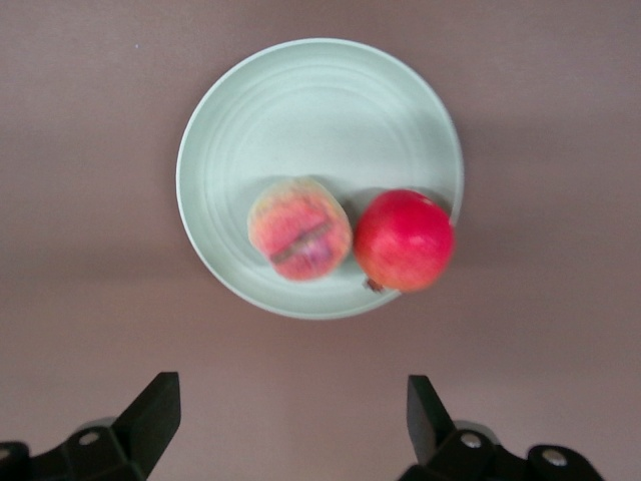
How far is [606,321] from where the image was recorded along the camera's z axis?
0.402m

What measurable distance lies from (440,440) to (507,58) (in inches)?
11.78

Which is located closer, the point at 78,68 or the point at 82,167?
the point at 78,68

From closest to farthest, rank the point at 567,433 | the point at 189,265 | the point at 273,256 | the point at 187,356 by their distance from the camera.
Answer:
the point at 273,256, the point at 189,265, the point at 187,356, the point at 567,433

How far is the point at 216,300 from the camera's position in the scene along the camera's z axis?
36.5cm

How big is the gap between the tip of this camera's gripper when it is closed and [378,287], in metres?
0.175

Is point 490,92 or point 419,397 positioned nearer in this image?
point 419,397

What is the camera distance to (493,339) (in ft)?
1.317

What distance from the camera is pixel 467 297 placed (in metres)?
0.381

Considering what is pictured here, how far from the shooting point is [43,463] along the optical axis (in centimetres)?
10.3

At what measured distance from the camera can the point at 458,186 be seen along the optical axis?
0.316 m

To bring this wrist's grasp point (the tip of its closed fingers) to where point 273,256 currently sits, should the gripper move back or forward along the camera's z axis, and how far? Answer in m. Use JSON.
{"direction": "forward", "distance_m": 0.117}

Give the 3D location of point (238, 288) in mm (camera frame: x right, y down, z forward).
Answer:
(-74, 41, 342)

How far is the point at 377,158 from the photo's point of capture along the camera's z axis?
0.323 meters

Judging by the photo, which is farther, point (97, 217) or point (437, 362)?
point (437, 362)

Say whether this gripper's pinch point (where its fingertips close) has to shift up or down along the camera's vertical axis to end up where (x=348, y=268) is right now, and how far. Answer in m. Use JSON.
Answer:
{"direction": "up", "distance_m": 0.036}

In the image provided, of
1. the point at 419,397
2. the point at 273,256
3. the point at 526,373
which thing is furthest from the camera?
the point at 526,373

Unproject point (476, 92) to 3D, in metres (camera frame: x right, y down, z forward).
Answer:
(0.124, -0.120, 0.311)

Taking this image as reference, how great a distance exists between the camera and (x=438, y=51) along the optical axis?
0.978ft

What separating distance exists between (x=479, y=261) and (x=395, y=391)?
0.168m

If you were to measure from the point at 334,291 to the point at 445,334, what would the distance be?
0.427 feet

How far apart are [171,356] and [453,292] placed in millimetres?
286

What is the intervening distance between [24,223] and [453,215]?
364 millimetres

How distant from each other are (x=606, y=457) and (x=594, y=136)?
15.98 inches

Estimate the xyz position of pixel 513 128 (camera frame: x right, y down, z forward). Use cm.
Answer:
(16.0, -9.5, 32.3)

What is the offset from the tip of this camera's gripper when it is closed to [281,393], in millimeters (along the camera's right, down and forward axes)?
(-33, 101, 247)

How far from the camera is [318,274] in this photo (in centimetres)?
29.5
